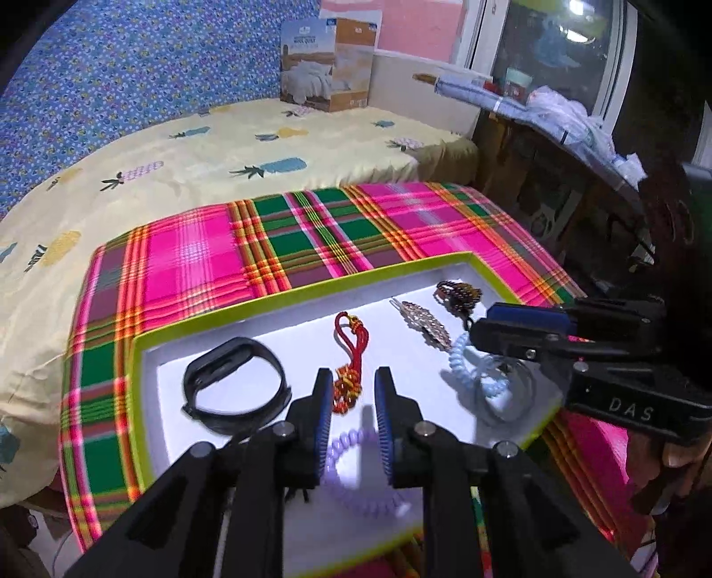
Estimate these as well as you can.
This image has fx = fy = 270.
The estimated depth of the rhinestone hair clip at (425, 327) from the camera is 8.0 inches.
The estimated depth of pixel (536, 234) from the camera is 43.3 inches.
The estimated depth of the black wristband at (234, 385) from the camera is 6.1 inches.
The estimated depth of pixel (397, 370) from the camera is 7.1 inches.
The estimated depth of pixel (378, 295) from the camera is 8.3 inches.
The estimated depth of pixel (527, 400) from the camera is 6.4 inches.
